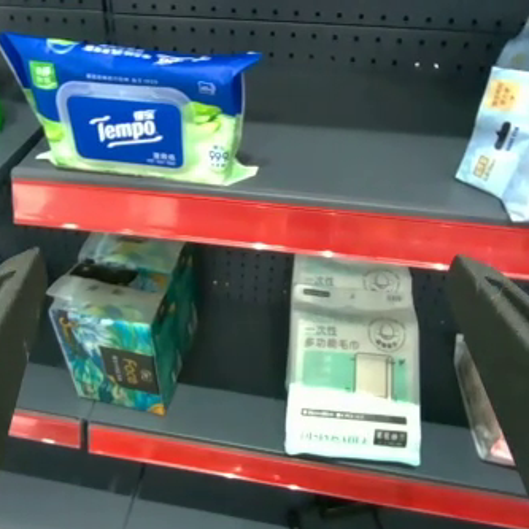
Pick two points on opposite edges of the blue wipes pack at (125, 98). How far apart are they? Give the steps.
Actual span ≈ 9.7 cm
Edge pixels: (120, 171), (130, 48)
Span in pixels = √((130 − 120)² + (171 − 48)²) = 123 px
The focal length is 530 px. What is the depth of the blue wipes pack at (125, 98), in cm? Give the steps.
Distance from the camera = focal length × actual span ÷ span in pixels = 530 × 9.7 ÷ 123 = 41.8 cm
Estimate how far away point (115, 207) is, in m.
0.450
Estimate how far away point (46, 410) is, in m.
0.721
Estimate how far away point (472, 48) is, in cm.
58.5
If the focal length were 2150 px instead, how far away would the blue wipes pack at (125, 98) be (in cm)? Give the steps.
Distance from the camera = focal length × actual span ÷ span in pixels = 2150 × 9.7 ÷ 123 = 169.6 cm
